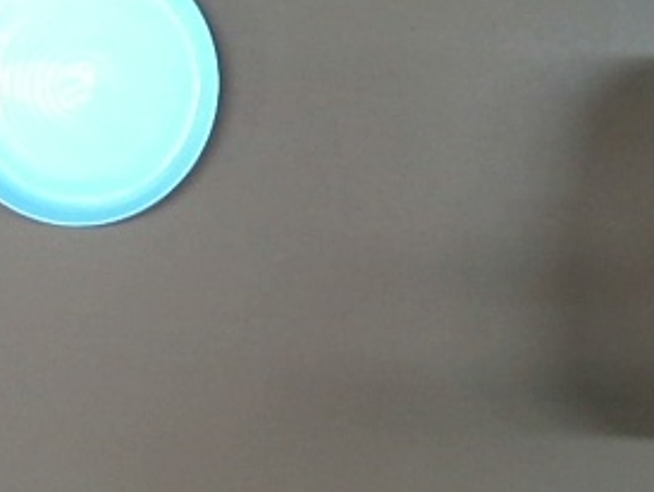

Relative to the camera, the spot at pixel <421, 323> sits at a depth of 652 mm.
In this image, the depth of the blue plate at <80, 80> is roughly 599 mm.
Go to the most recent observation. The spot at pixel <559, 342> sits 665 mm from the camera.
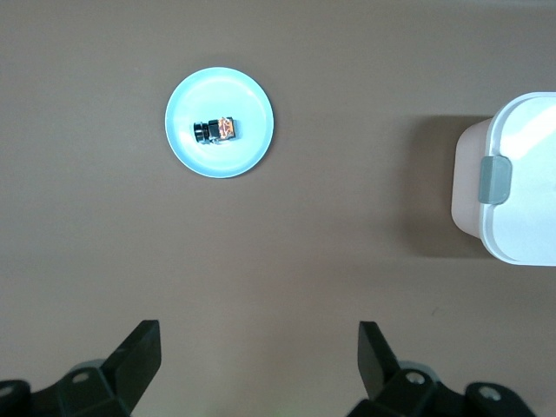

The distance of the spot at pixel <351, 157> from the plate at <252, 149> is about 177 mm.
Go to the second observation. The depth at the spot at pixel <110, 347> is 642 mm.
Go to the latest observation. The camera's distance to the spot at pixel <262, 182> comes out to 606 mm.
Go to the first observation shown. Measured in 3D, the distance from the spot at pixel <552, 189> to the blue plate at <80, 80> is 324 mm.
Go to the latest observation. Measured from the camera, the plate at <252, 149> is 591 mm away.
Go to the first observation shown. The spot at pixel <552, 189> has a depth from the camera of 653 mm.
